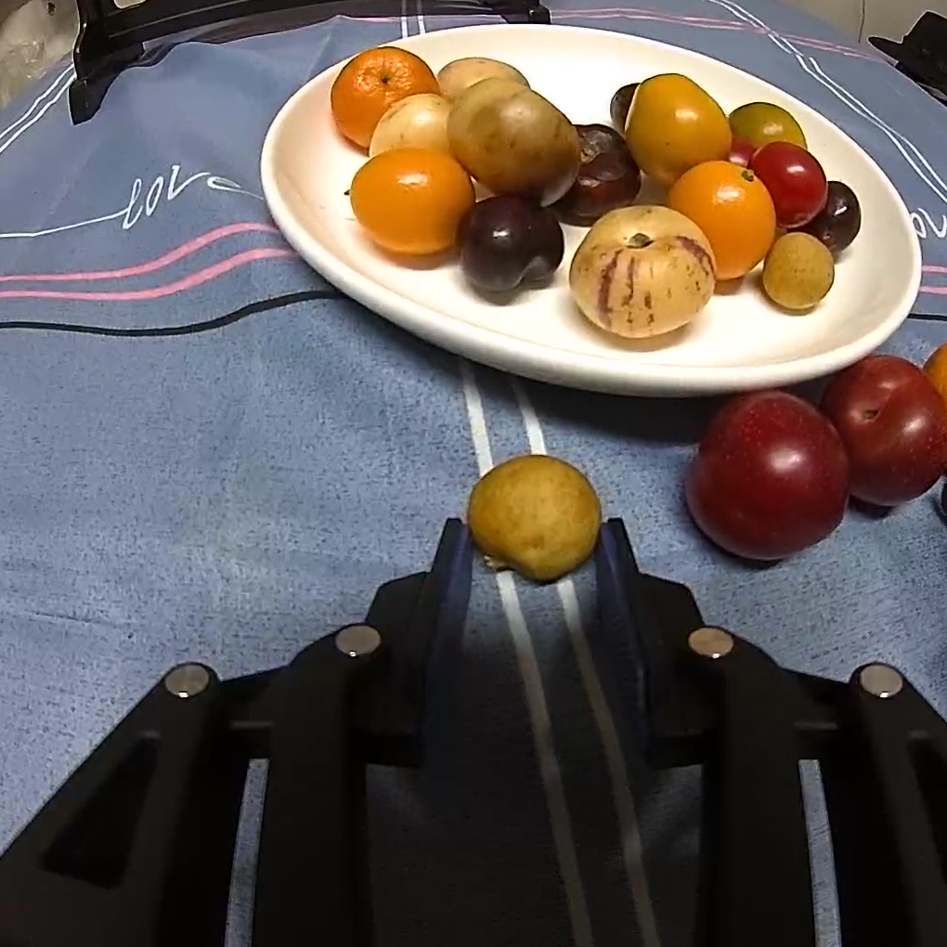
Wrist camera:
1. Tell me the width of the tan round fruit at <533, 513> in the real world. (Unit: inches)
1.1
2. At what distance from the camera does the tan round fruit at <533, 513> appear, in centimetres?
11.3
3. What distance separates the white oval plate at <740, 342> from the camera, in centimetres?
17.1
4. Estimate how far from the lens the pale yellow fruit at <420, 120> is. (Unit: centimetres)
17.4
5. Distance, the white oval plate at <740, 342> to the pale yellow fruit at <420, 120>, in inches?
5.0
